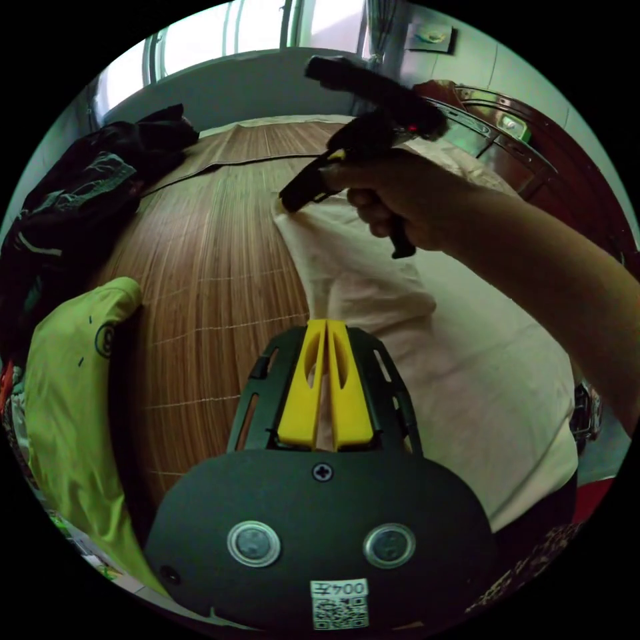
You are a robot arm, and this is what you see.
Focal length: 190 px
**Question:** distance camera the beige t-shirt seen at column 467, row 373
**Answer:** about 318 millimeters

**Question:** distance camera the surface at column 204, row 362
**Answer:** about 288 millimeters

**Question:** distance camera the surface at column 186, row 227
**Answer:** about 428 millimeters

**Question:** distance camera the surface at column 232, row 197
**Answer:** about 490 millimeters

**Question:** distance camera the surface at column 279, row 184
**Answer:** about 534 millimeters

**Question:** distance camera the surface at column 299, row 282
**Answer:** about 377 millimeters

